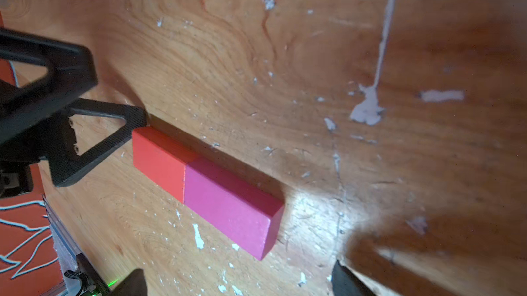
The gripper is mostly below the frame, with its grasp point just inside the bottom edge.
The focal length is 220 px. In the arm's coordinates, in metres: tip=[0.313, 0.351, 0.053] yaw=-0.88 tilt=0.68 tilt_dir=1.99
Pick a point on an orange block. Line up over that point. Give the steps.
Orange block: at (161, 157)
Going straight down, the gripper lands at: (271, 248)
Gap right in the image ≈ -0.082 m
Gap up in the image ≈ 0.031 m
Image right, in the arm's axes = (cos(yaw), sin(yaw)) = (cos(-0.88), sin(-0.88)) = (0.637, -0.771)
Image up, in the arm's axes = (-sin(yaw), cos(yaw)) = (0.771, 0.637)
Move = gap right × image right + gap up × image up = -0.082 × (0.637, -0.771) + 0.031 × (0.771, 0.637) = (-0.028, 0.083) m
Goal = tip + move = (0.313, 0.351) + (-0.028, 0.083) = (0.285, 0.434) m
Distance to move = √((-0.028)² + 0.083²) = 0.088 m
Lined up before moving (within 0.02 m)? 0.088 ≥ 0.02, so no
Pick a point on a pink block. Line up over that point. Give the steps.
Pink block: at (245, 212)
Going straight down, the gripper lands at: (271, 248)
Gap right in the image ≈ -0.014 m
Gap up in the image ≈ 0.016 m
Image right, in the arm's axes = (cos(yaw), sin(yaw)) = (cos(-0.88), sin(-0.88)) = (0.637, -0.771)
Image up, in the arm's axes = (-sin(yaw), cos(yaw)) = (0.771, 0.637)
Move = gap right × image right + gap up × image up = -0.014 × (0.637, -0.771) + 0.016 × (0.771, 0.637) = (0.003, 0.021) m
Goal = tip + move = (0.313, 0.351) + (0.003, 0.021) = (0.316, 0.372) m
Distance to move = √(0.003² + 0.021²) = 0.021 m
Lined up before moving (within 0.02 m)? 0.021 ≥ 0.02, so no
